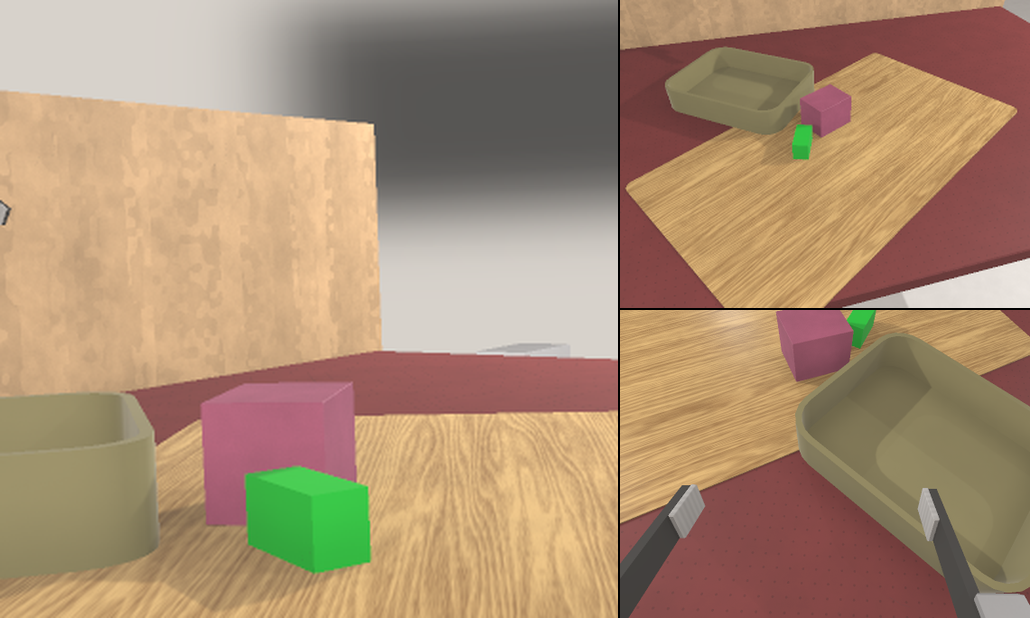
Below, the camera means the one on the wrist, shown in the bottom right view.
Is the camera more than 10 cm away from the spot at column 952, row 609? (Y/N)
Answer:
Y
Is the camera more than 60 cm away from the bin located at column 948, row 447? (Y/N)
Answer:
N
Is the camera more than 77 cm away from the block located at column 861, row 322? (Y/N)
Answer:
N
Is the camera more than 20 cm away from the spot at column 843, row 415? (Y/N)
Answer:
Y
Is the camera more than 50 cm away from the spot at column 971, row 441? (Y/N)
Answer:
N
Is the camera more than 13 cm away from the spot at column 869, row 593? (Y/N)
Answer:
Y
